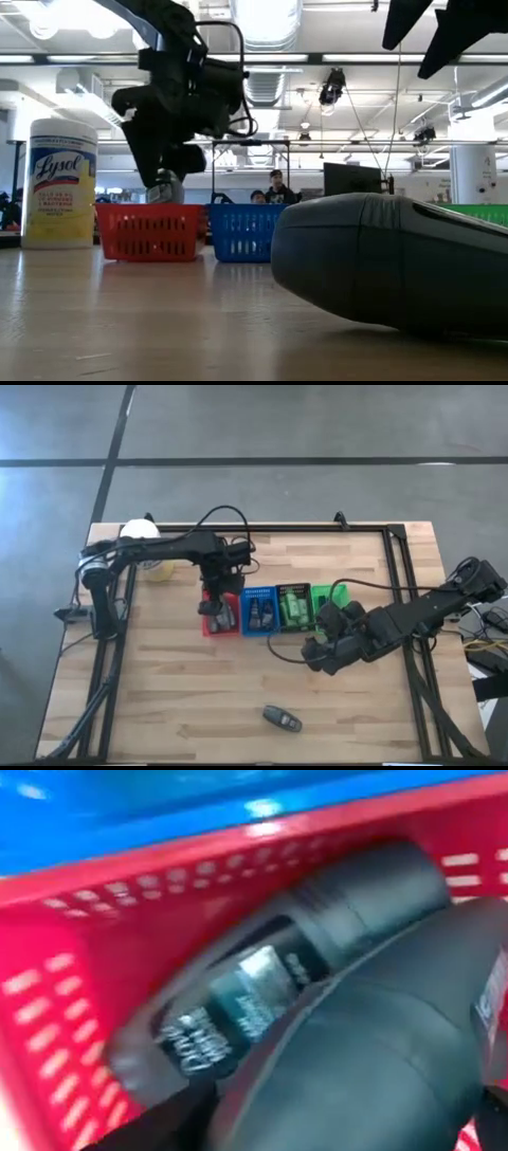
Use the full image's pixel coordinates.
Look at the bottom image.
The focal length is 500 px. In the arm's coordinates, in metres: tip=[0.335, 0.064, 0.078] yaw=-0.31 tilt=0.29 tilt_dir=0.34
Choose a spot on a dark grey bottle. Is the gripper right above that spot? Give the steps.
Dark grey bottle: at (345, 1118)
Going straight down, the gripper lands at: (348, 1103)
Gap right in the picture ~ -0.010 m
Gap up in the picture ~ 0.008 m (measured parallel to the ground, though from here the point appears below the landing spot)
Picture right, in the arm's axes = (cos(yaw), sin(yaw)) = (cos(-0.31), sin(-0.31)) = (0.952, -0.305)
Picture up, in the arm's axes = (-sin(yaw), cos(yaw)) = (0.305, 0.952)
Move = gap right * picture right + gap up * picture up = -0.010 * (0.952, -0.305) + 0.008 * (0.305, 0.952) = (-0.007, 0.011) m
Goal = tip + move = (0.335, 0.064) + (-0.007, 0.011) = (0.328, 0.075) m
Length of the move = sqrt((-0.007)**2 + 0.011**2) = 0.013 m
Lined up (within 0.02 m)? 0.013 < 0.02, so yes
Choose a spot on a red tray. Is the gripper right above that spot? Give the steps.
Red tray: at (25, 1028)
Going straight down, the gripper lands at: (348, 1103)
Gap right in the picture ~ -0.072 m
Gap up in the picture ~ 0.015 m
Picture right, in the arm's axes = (cos(yaw), sin(yaw)) = (cos(-0.31), sin(-0.31)) = (0.952, -0.305)
Picture up, in the arm's axes = (-sin(yaw), cos(yaw)) = (0.305, 0.952)
Move = gap right * picture right + gap up * picture up = -0.072 * (0.952, -0.305) + 0.015 * (0.305, 0.952) = (-0.064, 0.036) m
Goal = tip + move = (0.335, 0.064) + (-0.064, 0.036) = (0.271, 0.100) m
Length of the move = sqrt((-0.064)**2 + 0.036**2) = 0.073 m
Lined up (within 0.02 m)? 0.073 >= 0.02, so no
